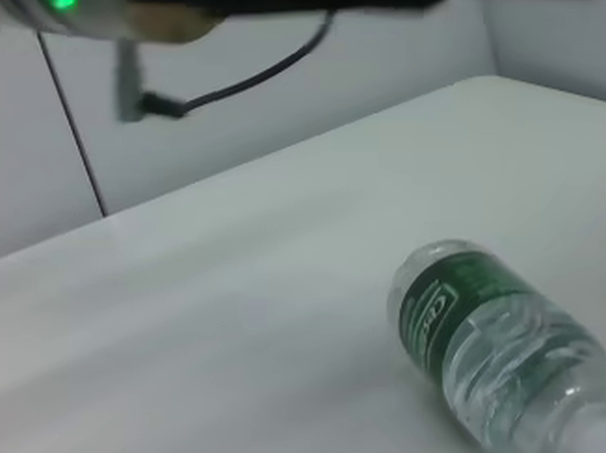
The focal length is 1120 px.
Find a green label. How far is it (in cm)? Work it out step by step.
Position in the image: (465, 281)
Edges: (407, 350), (498, 262)
Size in pixels = sqrt((498 - 407)^2 + (350 - 262)^2) = 127 px
Actual size ≈ 5.4 cm
Distance from the camera = focal length * actual size / size in pixels = 1120 * 5.4 / 127 = 47.6 cm
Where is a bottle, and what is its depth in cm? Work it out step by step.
Position in the image: (523, 375)
Edges: (478, 441), (587, 332)
Size in pixels = sqrt((587 - 478)^2 + (441 - 332)^2) = 154 px
Actual size ≈ 5.8 cm
Distance from the camera = focal length * actual size / size in pixels = 1120 * 5.8 / 154 = 42.2 cm
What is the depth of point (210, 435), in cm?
52.8
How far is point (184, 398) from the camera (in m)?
0.568
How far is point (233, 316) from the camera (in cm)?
64.6
